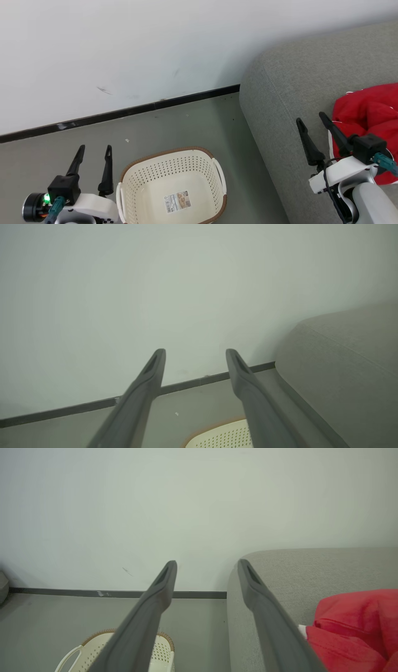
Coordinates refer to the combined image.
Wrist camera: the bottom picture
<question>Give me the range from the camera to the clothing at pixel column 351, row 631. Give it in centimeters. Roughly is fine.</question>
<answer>That's 15 cm.</answer>
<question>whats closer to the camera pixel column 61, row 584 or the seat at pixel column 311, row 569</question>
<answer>The closer one is the seat at pixel column 311, row 569.</answer>
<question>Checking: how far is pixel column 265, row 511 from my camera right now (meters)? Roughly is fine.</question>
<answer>Close to 0.50 m.</answer>
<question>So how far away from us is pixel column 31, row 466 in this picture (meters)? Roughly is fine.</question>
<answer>Approximately 0.49 m.</answer>
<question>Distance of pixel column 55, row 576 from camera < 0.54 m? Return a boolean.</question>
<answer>False</answer>
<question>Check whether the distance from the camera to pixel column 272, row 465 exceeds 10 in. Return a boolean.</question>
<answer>True</answer>
